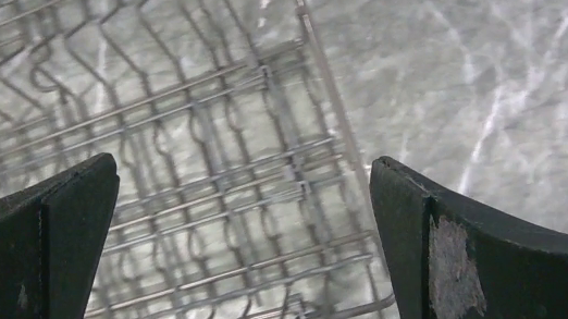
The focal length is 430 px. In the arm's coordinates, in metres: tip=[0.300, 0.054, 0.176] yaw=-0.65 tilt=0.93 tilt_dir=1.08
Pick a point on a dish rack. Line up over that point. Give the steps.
Dish rack: pixel (105, 2)
Going straight down, the gripper lands at: (301, 142)
Gap right in the image ≈ -0.157 m
Gap up in the image ≈ 0.109 m
Image right, in the arm's axes = (cos(yaw), sin(yaw)) = (cos(-0.65), sin(-0.65)) = (0.796, -0.605)
Image up, in the arm's axes = (-sin(yaw), cos(yaw)) = (0.605, 0.796)
Move = gap right · image right + gap up · image up = -0.157 · (0.796, -0.605) + 0.109 · (0.605, 0.796) = (-0.059, 0.182) m
Target = tip + move = (0.300, 0.054) + (-0.059, 0.182) = (0.241, 0.236) m
Distance to move = √((-0.059)² + 0.182²) = 0.191 m
Already lined up (within 0.02 m)? 0.191 ≥ 0.02, so no
